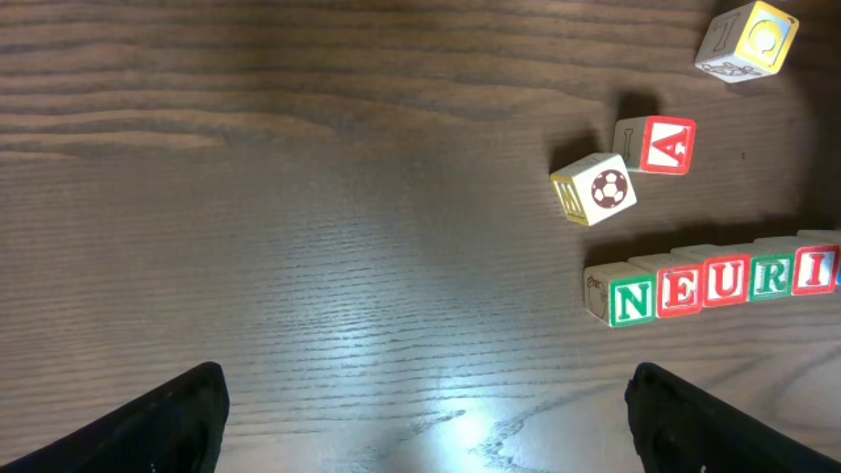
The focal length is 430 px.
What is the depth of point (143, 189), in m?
0.231
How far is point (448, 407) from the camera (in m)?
0.276
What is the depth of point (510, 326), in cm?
27.1
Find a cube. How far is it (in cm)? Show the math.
Pixel: (749, 38)
Opposite edges: (710, 25), (783, 60)
Apparent span = √((783 − 710)² + (60 − 25)²) = 81 px
Real span ≈ 4.3 cm
Depth = focal length × real span ÷ apparent span = 430 × 4.3 ÷ 81 = 22.8 cm
